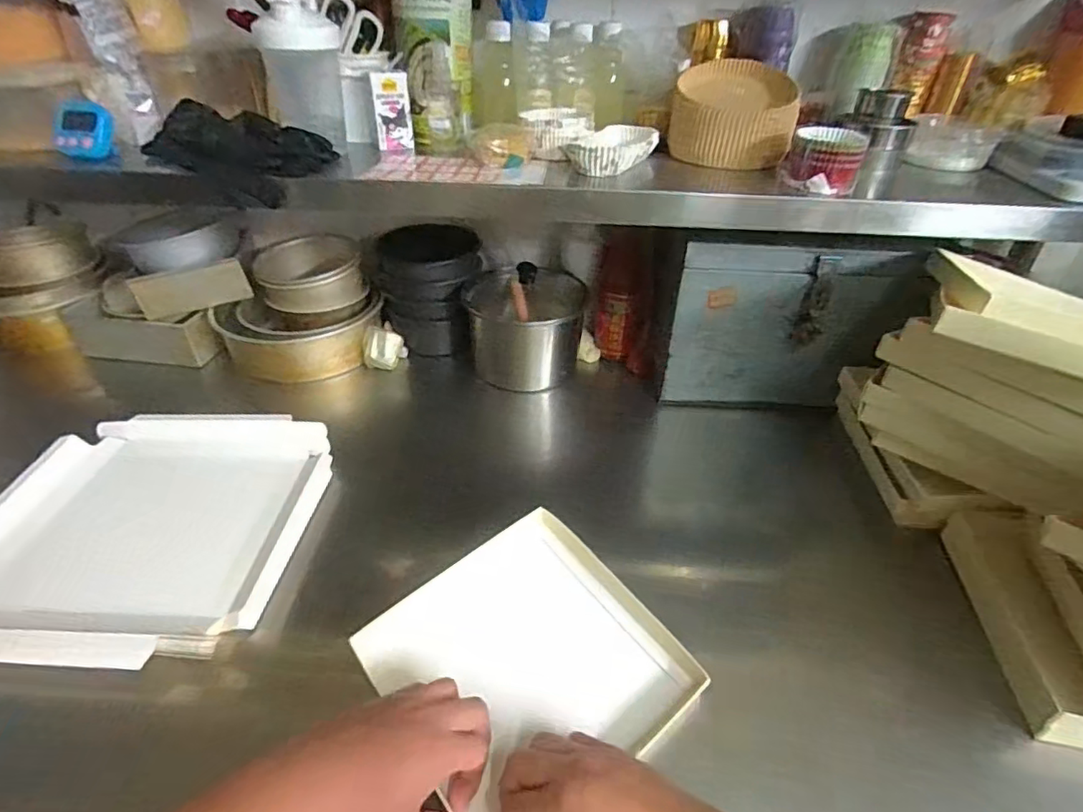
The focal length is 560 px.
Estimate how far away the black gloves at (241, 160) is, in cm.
67.1
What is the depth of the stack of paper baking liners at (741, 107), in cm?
70.3
